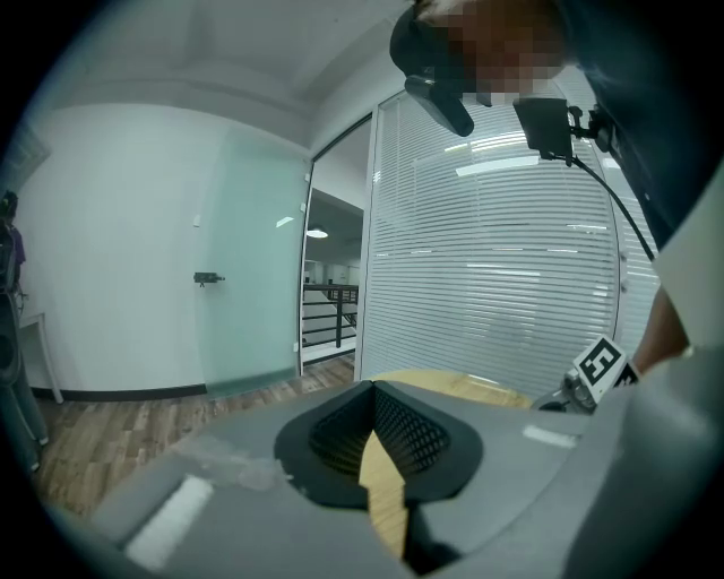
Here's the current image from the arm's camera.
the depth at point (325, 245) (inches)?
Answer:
88.9 inches
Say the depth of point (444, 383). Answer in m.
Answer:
0.474 metres
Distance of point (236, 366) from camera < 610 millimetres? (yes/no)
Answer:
No
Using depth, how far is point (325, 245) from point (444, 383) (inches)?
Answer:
85.2 inches
